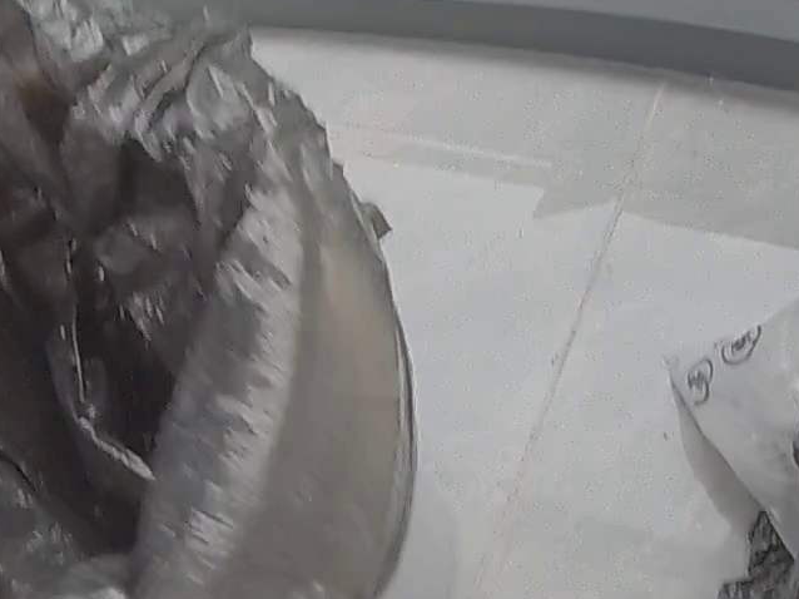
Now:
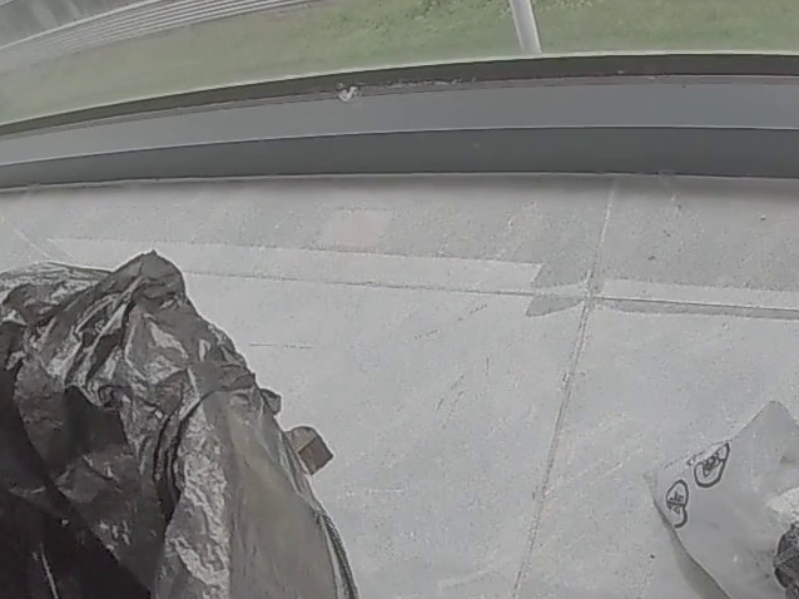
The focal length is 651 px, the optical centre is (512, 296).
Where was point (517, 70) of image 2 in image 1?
out of view
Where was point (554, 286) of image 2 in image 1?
[592, 166]
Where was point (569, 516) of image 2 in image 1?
[586, 386]
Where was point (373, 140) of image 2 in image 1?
[426, 6]
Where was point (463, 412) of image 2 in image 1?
[490, 275]
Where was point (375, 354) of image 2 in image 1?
[406, 210]
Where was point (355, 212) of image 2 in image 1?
[398, 75]
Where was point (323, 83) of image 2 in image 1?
out of view
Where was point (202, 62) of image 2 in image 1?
out of view
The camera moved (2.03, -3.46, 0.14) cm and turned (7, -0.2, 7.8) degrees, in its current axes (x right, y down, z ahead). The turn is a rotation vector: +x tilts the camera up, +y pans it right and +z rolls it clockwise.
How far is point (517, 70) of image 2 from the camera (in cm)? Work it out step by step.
In image 1: out of view, so can't triangulate
Estimated depth ≈ 55.0 cm
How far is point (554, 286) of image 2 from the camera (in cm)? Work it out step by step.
In image 1: (592, 166)
Lens distortion: small
Without the rotation = (592, 166) rotated by (-7, 0.2, -7.8) degrees = (580, 237)
Shift in y = 237 − 286 = -49 px
Pixels from centre = 237 − 296 = -59 px
Depth = (focal length × move down − pixels from centre × move ahead) / shift = (651 × (-3.46) − (-59) × 0.14) / (-49) = (-2252.46 − (-8.26)) / (-49) = -2244.2 / (-49) = 45.8 cm
